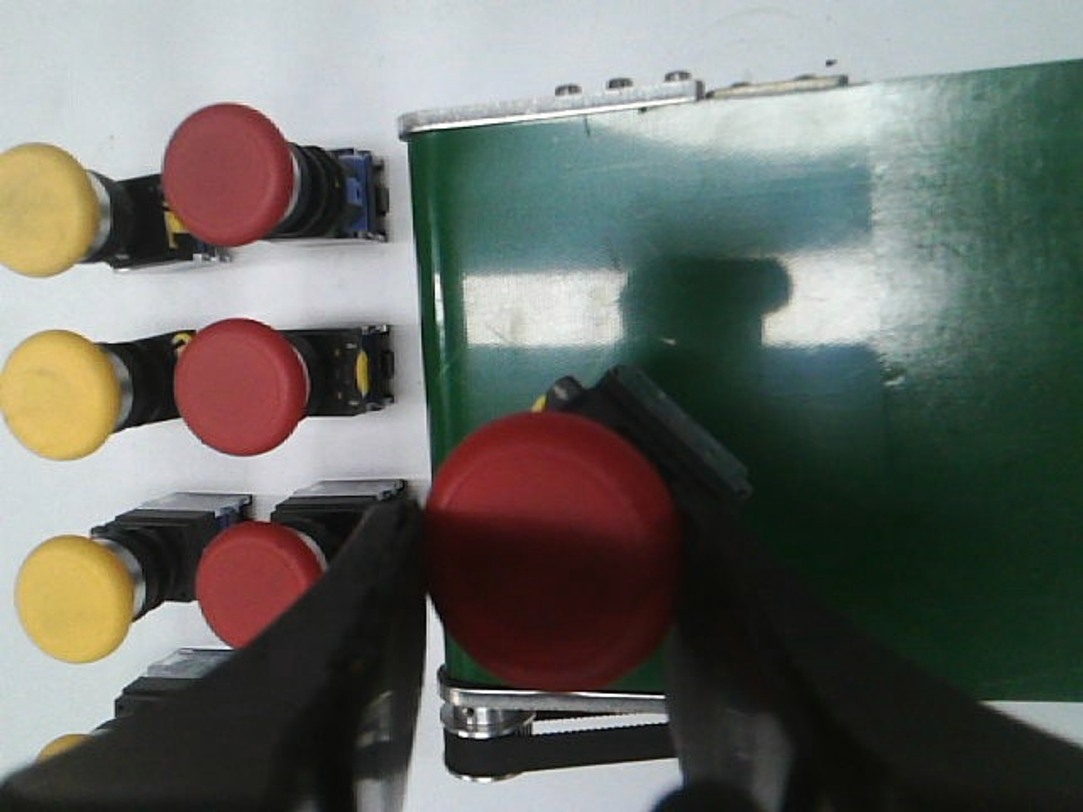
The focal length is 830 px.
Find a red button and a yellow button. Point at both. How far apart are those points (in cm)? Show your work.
Red button: pixel (550, 520), depth ~ 11.4 cm
Yellow button: pixel (51, 215), depth ~ 23.4 cm
Gap across the image ~ 15.2 cm
Depth gap = 23.4 - 11.4 = 12.0 cm
Total distance = sqrt(gap across the image**2 + depth gap**2) = sqrt(15.2**2 + 12.0**2) = 19.4 cm
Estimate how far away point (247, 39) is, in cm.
29.8
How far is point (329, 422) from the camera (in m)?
0.30
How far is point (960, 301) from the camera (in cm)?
19.3
